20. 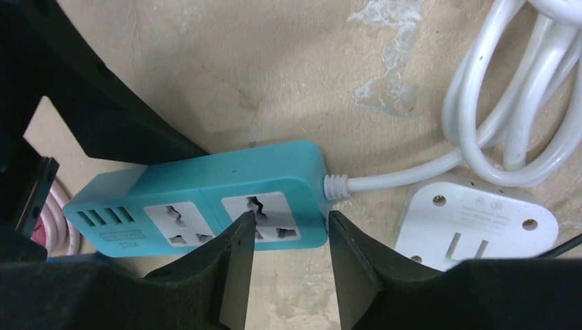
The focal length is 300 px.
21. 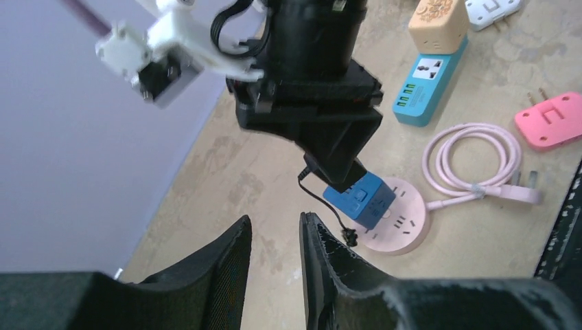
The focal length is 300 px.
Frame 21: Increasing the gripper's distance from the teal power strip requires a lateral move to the left.
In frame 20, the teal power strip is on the left.
